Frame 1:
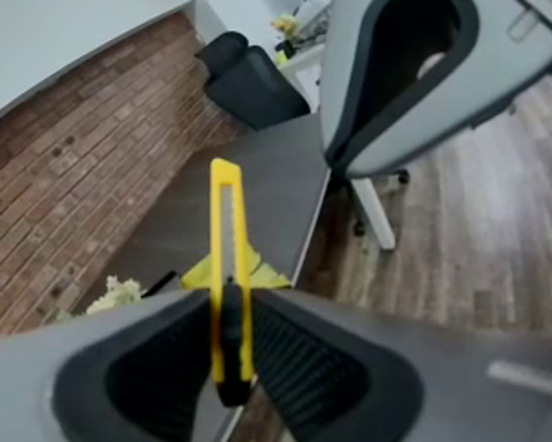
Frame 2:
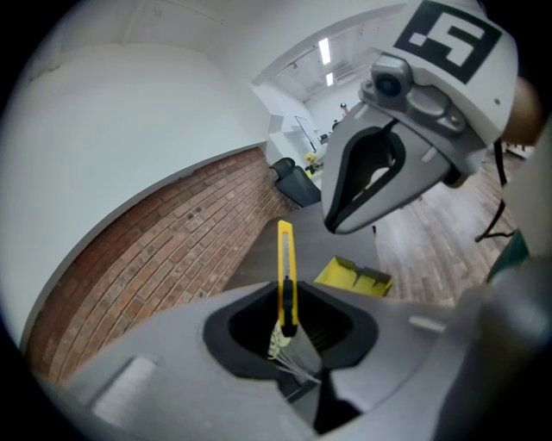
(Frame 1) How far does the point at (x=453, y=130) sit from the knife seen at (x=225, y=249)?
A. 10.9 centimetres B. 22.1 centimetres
A.
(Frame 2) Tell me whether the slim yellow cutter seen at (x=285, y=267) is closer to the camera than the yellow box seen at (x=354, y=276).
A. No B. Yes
B.
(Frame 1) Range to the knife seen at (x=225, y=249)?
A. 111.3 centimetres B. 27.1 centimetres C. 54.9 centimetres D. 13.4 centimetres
D.
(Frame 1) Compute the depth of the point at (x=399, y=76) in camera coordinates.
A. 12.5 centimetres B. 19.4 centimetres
A.
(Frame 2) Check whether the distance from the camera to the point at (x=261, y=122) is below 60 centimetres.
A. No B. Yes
A.
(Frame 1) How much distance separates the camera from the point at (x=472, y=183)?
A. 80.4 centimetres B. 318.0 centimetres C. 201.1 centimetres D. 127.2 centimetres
D.
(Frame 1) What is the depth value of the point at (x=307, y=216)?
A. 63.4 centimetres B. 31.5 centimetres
A.
